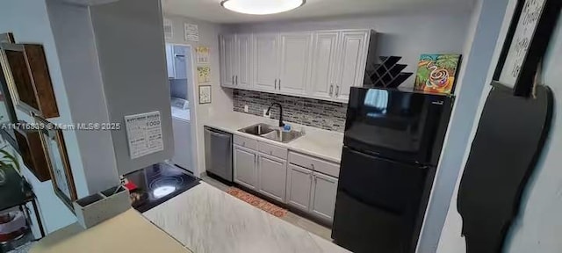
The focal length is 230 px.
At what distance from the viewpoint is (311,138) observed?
9.24 feet

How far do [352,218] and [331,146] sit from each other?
2.58 feet

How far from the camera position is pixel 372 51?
7.80 ft

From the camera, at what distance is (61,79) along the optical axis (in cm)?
82

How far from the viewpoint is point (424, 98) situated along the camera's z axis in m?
1.62

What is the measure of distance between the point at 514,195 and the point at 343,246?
211 centimetres

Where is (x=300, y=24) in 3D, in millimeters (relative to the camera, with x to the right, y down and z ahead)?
(242, -1252, 2787)

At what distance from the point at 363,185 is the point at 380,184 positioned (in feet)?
0.46

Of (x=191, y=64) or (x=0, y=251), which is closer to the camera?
(x=0, y=251)

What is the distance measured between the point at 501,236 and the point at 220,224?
117 cm

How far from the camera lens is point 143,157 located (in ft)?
3.44

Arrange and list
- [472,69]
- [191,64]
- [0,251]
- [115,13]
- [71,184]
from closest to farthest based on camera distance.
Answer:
[115,13], [71,184], [472,69], [0,251], [191,64]

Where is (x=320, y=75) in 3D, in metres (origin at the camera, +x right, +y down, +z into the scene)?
(0.44, -0.58, 2.58)

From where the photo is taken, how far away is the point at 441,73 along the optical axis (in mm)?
1811

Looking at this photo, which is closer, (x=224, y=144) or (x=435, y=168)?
(x=435, y=168)

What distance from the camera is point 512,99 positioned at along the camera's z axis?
0.47m

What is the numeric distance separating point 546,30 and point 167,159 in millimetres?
1310

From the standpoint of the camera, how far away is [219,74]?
11.1 feet

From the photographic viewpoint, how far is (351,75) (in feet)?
7.80

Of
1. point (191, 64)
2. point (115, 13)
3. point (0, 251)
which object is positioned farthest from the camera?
point (191, 64)

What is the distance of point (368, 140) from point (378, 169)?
251 mm

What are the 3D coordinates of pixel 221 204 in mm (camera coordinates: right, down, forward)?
(-369, 484, 1419)

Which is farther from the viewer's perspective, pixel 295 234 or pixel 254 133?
pixel 254 133
